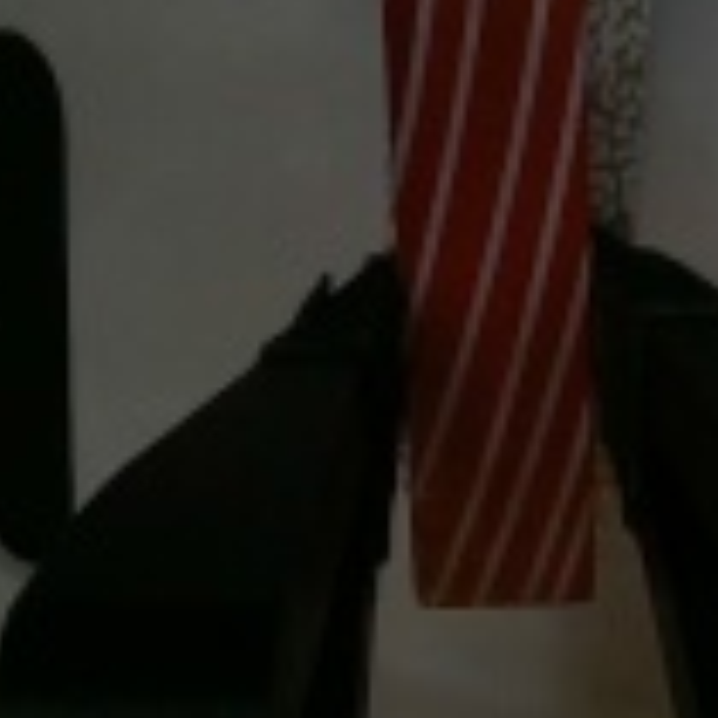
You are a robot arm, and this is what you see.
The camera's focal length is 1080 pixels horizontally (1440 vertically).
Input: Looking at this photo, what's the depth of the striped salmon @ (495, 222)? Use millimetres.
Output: 127 millimeters
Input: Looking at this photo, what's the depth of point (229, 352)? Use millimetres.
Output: 212 millimeters
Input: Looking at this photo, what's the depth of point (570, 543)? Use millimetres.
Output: 137 millimeters
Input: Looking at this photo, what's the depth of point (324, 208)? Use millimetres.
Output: 197 millimeters
